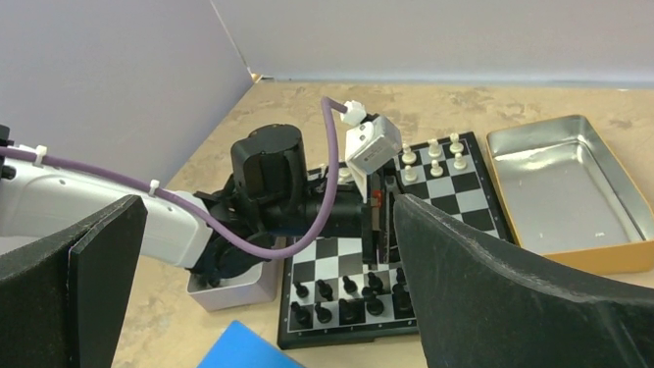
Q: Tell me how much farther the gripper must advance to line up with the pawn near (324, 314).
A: Something like 8.7 cm.
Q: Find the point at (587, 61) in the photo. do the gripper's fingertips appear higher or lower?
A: In the photo, the gripper's fingertips appear lower than the point at (587, 61).
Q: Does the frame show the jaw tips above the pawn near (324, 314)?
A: Yes.
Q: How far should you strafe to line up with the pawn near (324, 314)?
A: About 6.1 cm to the right.
